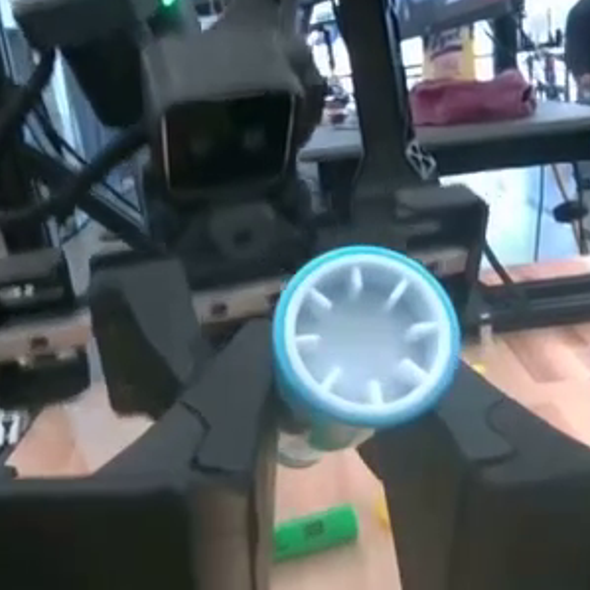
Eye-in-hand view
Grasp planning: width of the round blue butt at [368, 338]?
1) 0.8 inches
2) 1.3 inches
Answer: 1
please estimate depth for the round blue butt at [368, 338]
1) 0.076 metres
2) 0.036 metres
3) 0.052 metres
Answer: 1
